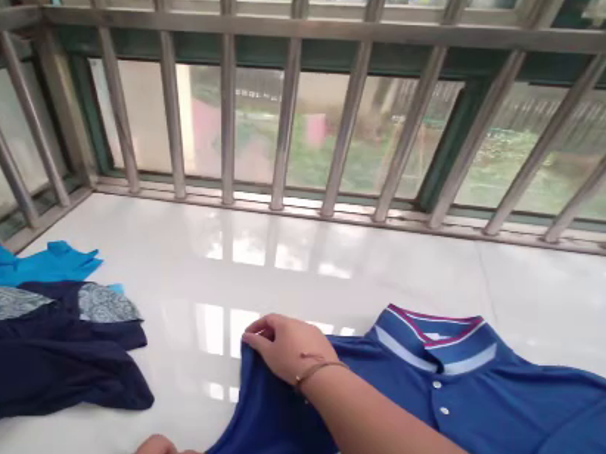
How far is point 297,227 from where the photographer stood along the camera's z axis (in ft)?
3.127

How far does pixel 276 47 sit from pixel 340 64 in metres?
0.109

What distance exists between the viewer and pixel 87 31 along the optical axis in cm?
75.5

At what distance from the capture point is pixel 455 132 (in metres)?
0.826

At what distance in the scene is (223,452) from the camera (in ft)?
1.525

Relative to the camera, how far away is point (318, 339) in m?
0.546

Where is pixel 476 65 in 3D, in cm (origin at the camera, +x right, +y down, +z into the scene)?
(25.5, -31.9, 74.3)

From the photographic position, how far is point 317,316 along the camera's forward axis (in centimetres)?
119.9

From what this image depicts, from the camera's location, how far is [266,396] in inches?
20.59

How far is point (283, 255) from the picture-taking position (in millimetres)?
1047

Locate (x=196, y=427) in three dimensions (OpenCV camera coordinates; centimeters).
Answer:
(-12.3, 30.7, 50.5)

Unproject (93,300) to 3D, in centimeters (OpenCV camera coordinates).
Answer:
(-29.8, 13.8, 61.2)

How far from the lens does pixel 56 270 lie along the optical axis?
670mm

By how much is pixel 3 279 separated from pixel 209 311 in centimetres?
70.8
